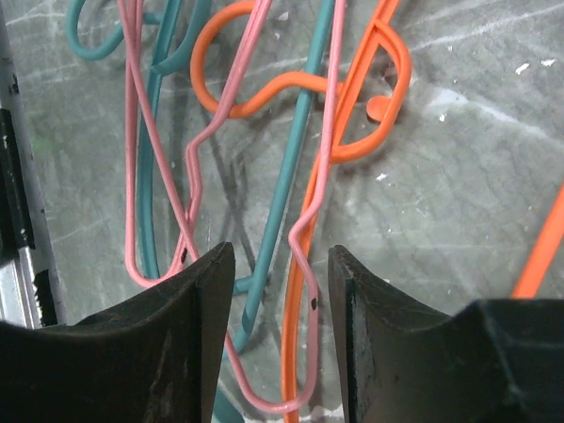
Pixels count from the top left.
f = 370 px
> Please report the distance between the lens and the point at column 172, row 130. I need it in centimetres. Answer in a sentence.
From the lens, the point at column 172, row 130 is about 22.1 centimetres away.
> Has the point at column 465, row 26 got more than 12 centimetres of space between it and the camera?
yes
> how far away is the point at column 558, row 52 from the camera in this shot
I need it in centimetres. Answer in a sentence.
The depth of the point at column 558, row 52 is 13.9 centimetres.
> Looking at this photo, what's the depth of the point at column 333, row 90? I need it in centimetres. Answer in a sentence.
The point at column 333, row 90 appears at a camera distance of 15.1 centimetres.
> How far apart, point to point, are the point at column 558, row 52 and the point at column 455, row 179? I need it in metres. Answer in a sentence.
The distance from the point at column 558, row 52 to the point at column 455, row 179 is 0.062 metres.
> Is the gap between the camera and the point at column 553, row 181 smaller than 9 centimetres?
no
